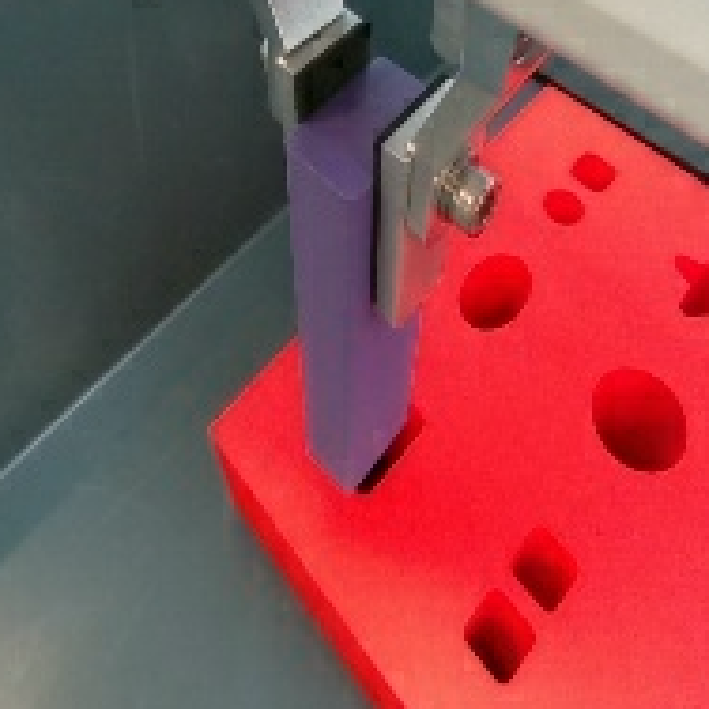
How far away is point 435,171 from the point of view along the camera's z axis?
11.0 centimetres

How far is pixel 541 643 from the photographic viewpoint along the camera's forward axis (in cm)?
19.2

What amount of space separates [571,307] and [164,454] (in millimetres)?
194

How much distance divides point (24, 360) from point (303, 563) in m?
0.16

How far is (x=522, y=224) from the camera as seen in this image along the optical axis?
10.83 inches

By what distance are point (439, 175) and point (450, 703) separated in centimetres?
13.2

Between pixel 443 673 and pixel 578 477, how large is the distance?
75mm

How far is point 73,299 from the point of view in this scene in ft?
0.92

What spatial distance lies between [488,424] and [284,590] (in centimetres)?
10.2

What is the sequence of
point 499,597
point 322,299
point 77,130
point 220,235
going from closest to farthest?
point 322,299
point 499,597
point 77,130
point 220,235

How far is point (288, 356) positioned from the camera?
0.806 ft

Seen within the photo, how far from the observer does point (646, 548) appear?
8.10 inches

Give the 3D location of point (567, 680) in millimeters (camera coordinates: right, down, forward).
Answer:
(68, 78, 187)

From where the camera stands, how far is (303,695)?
23.3 centimetres

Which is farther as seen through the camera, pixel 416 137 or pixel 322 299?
pixel 322 299

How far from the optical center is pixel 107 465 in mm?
280

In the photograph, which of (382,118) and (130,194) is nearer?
(382,118)

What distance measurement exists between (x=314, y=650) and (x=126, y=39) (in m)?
0.22

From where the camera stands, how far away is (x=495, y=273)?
0.27 meters

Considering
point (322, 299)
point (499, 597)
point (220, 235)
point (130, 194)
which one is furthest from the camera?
point (220, 235)

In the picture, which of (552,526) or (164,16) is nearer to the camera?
(552,526)

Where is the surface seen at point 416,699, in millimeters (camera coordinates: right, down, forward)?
(20, 82, 186)

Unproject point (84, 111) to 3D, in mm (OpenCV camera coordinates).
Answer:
(-121, -82, 259)
